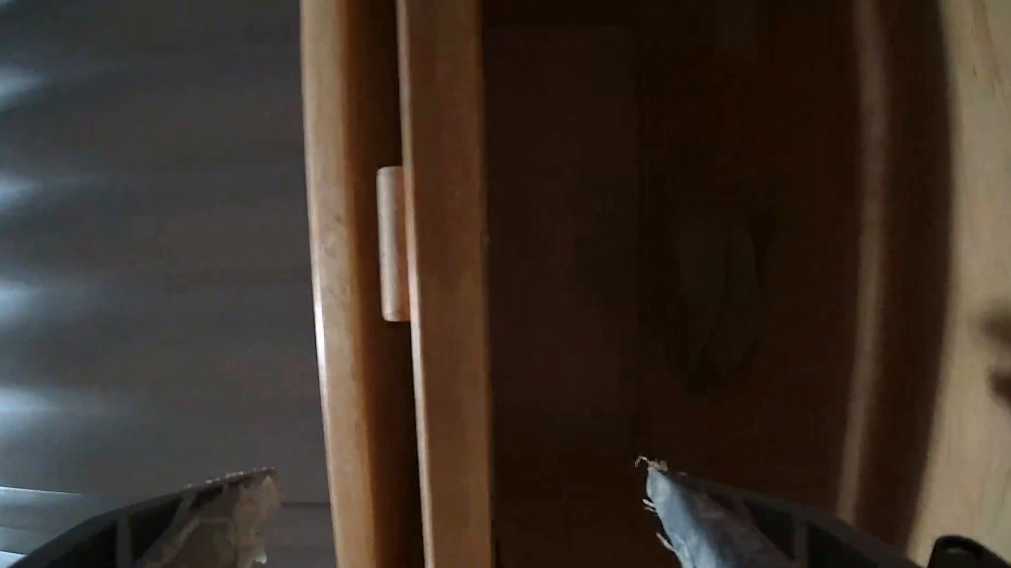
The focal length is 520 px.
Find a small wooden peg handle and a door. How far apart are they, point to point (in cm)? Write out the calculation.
Small wooden peg handle: at (391, 243), depth ≈ 13.8 cm
Door: at (441, 326), depth ≈ 13.1 cm
Gap across the image ≈ 2.6 cm
Depth gap = 13.8 - 13.1 = 0.7 cm
Straight-line distance = √(gap across the image² + depth gap²) = √(2.6² + 0.7²) = 2.7 cm
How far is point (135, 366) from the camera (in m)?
1.005
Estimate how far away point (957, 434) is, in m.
0.148
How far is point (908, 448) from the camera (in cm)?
17.0
